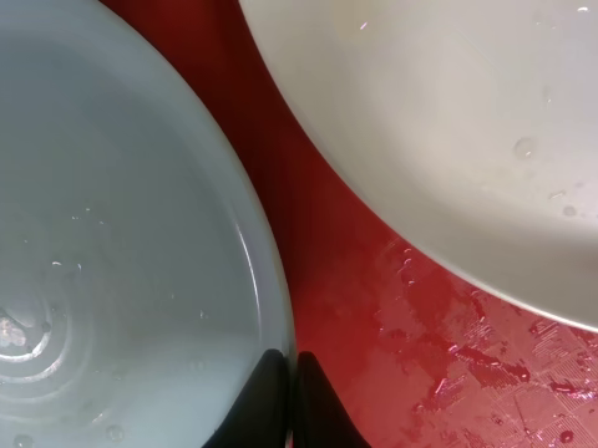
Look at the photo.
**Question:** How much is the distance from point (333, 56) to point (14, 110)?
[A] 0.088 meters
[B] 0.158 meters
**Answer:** [A] 0.088 meters

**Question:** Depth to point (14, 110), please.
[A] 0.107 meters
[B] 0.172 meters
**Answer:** [A] 0.107 meters

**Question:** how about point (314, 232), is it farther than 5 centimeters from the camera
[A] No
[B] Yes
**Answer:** [B] Yes

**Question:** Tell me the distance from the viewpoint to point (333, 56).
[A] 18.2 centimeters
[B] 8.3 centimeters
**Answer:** [B] 8.3 centimeters

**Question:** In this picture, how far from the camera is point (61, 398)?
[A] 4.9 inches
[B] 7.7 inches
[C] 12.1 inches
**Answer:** [A] 4.9 inches

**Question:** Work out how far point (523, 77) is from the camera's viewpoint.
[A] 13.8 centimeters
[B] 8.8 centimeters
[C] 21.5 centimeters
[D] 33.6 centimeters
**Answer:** [B] 8.8 centimeters

